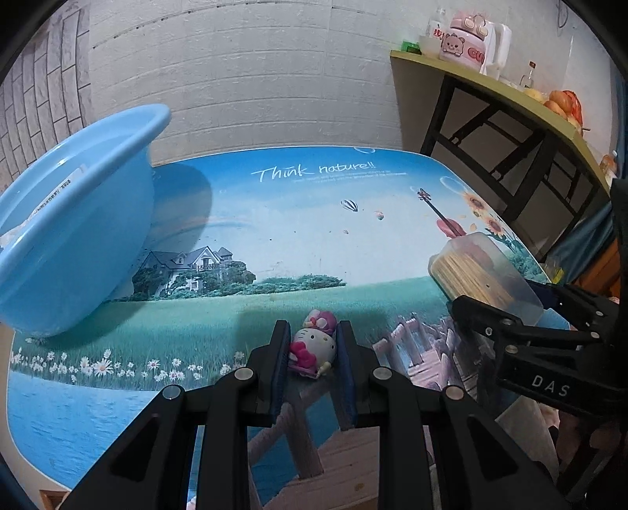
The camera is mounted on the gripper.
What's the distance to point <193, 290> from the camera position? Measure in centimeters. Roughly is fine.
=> approx. 14cm
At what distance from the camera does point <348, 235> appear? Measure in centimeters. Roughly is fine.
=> approx. 19cm
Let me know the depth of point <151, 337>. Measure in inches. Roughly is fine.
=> approx. 5in
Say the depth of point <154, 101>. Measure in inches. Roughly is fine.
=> approx. 18in
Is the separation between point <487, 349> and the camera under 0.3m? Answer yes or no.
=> yes
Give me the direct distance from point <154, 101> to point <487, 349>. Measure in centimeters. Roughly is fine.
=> approx. 84cm
